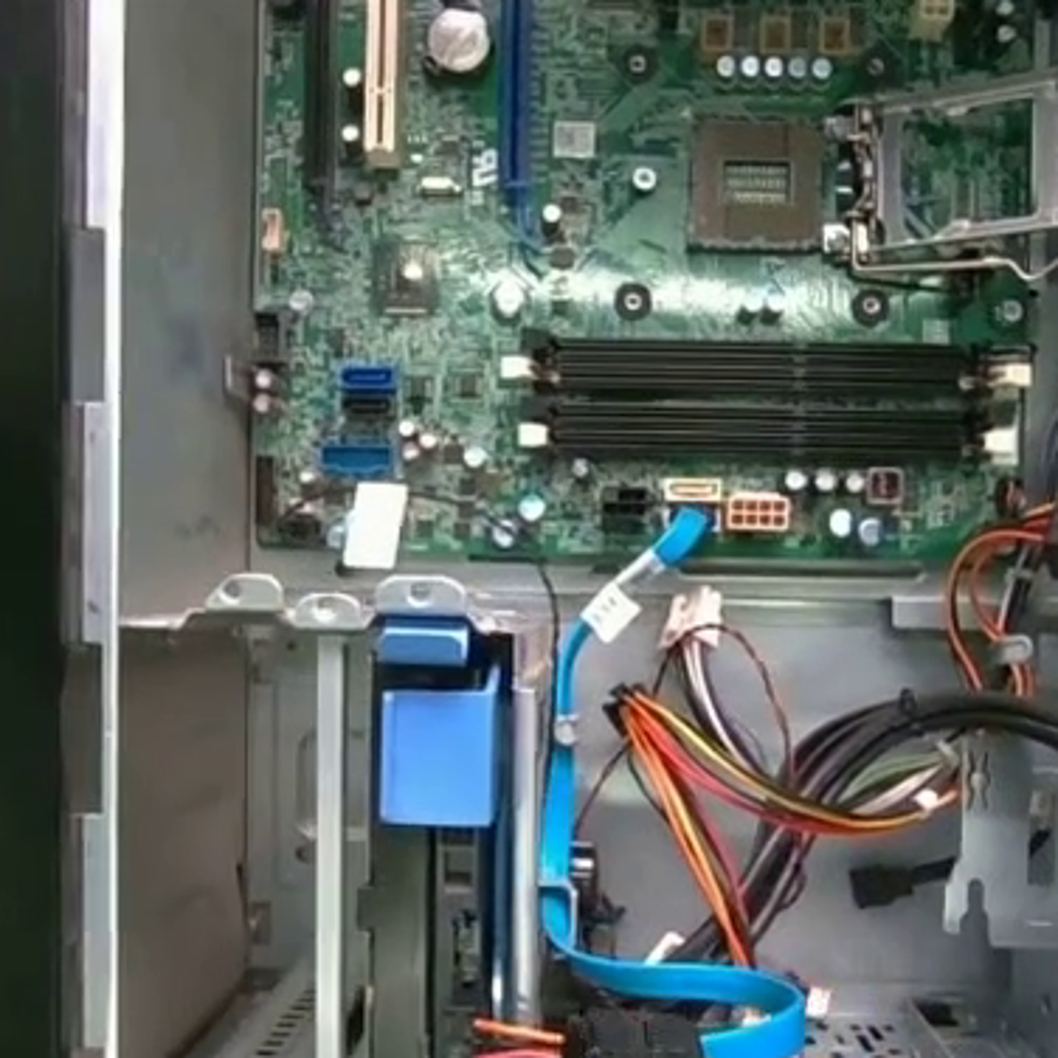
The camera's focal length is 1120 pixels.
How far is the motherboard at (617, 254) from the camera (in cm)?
35.0
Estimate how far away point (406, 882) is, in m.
0.223
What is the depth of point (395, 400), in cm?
35.4
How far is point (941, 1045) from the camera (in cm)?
32.3
